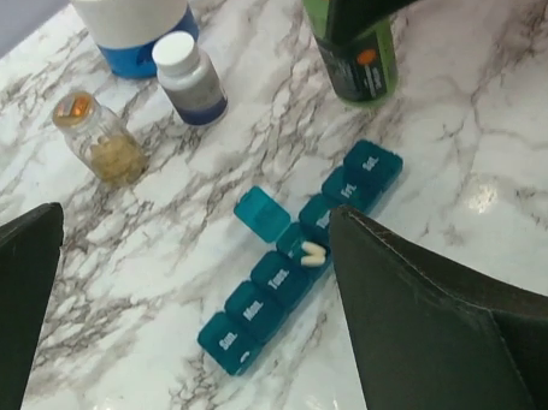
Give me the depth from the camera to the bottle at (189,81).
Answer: about 0.409 metres
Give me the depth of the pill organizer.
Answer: about 0.330 metres
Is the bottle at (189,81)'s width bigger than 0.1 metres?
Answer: no
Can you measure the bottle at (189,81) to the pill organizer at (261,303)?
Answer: about 0.194 metres
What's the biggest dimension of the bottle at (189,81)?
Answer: about 0.092 metres
